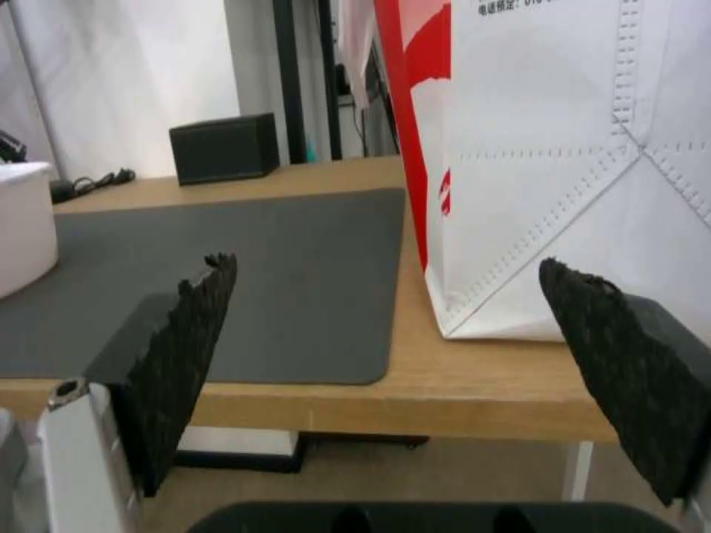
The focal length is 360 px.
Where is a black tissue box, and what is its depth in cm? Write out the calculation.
Location: (228, 149)
Endpoints: (174, 156), (276, 143)
Span in the image = sqrt((276 - 174)^2 + (156 - 143)^2) = 103 px
Real span: about 22.7 cm
Depth = focal length * real span / span in the image = 360 * 22.7 / 103 = 79.3 cm
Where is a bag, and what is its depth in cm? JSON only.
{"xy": [554, 117], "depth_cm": 20.2}
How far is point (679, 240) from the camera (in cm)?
19.3
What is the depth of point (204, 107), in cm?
89.3
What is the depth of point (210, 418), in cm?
26.0
